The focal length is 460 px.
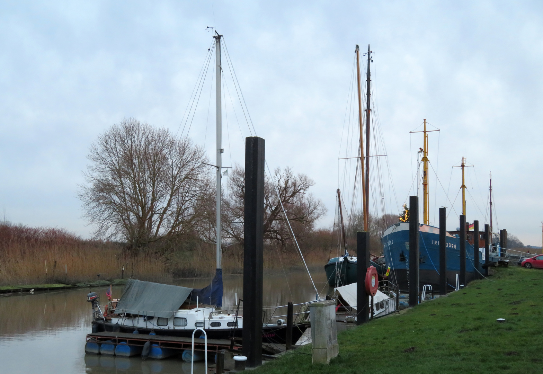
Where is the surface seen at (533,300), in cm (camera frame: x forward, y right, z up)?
(1458, 839, -362)

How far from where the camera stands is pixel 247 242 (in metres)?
9.03

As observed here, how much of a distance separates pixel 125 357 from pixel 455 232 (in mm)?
33032

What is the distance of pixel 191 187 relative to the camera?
4409 centimetres

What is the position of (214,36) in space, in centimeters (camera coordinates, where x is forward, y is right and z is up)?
(1958, -244, 646)

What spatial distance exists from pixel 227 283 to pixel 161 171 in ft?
40.8

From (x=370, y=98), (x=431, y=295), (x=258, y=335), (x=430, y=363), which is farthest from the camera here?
(x=370, y=98)

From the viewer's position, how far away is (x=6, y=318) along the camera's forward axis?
2338 centimetres

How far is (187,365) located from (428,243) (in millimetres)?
19409

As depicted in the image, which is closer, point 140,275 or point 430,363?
point 430,363

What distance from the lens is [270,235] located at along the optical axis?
189 feet

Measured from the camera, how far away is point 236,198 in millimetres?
57406

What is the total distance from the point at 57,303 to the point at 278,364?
25.1m

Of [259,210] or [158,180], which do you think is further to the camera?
[158,180]

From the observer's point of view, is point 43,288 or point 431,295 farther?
point 43,288

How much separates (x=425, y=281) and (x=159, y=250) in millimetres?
25052

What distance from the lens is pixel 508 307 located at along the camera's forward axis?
13531 millimetres

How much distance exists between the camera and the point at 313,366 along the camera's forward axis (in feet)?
26.5

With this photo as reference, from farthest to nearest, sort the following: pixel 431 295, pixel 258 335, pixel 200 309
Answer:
1. pixel 431 295
2. pixel 200 309
3. pixel 258 335

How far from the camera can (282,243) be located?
5806 cm

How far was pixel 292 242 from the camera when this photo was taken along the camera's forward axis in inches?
2334

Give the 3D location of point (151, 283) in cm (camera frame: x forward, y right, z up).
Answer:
(1728, -456, -366)

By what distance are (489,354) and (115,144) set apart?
4109 centimetres
